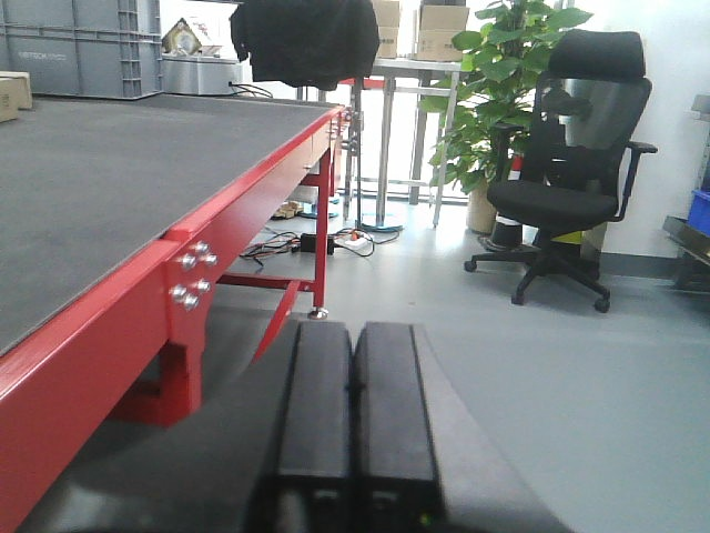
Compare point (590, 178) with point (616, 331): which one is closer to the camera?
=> point (616, 331)
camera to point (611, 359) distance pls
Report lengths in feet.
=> 6.5
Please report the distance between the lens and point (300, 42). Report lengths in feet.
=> 7.1
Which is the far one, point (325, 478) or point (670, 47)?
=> point (670, 47)
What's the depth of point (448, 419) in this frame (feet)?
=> 0.3
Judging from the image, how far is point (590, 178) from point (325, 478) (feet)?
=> 9.2
